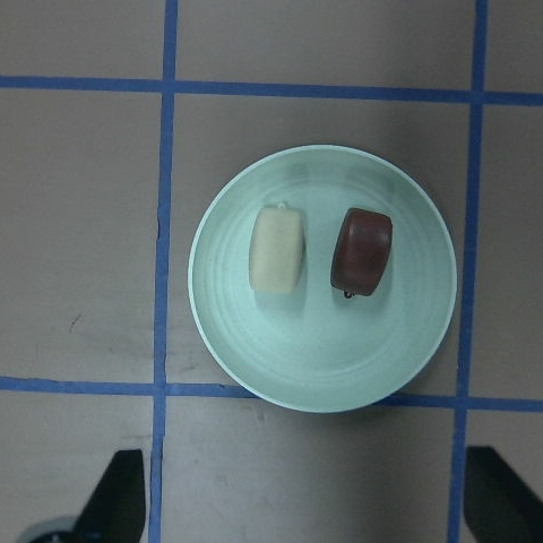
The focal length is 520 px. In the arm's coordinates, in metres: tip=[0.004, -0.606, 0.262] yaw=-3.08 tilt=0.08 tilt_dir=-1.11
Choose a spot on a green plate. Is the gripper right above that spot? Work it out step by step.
Green plate: pixel (310, 350)
Going straight down, the gripper lands at: (285, 334)
Offset right in the picture ≈ 0.019 m
Offset up in the picture ≈ -0.012 m
Picture right, in the arm's axes = (cos(yaw), sin(yaw)) = (cos(-3.08), sin(-3.08)) = (-0.998, -0.062)
Picture up, in the arm's axes = (-sin(yaw), cos(yaw)) = (0.062, -0.998)
Move = offset right × picture right + offset up × picture up = 0.019 × (-0.998, -0.062) + (-0.012) × (0.062, -0.998) = (-0.020, 0.011) m
New position = tip + move = (0.004, -0.606) + (-0.020, 0.011) = (-0.016, -0.595) m
Distance to move = √((-0.020)² + 0.011²) = 0.023 m
Lined up (within 0.02 m)? 0.023 ≥ 0.02, so no
